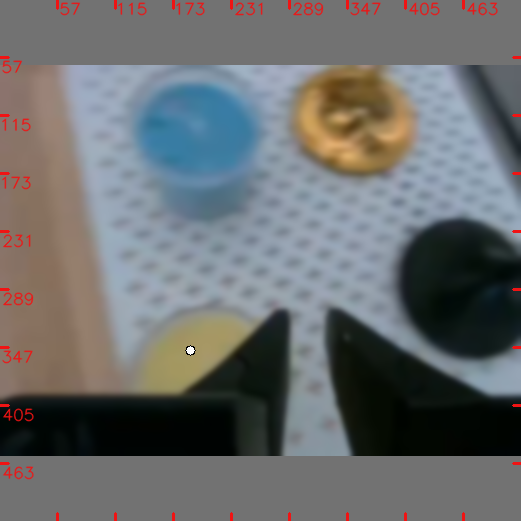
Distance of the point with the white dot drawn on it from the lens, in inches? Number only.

6

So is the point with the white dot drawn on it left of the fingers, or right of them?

left

